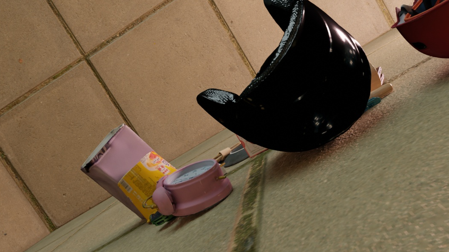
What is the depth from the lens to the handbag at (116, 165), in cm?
95.9
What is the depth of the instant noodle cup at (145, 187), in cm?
87.2
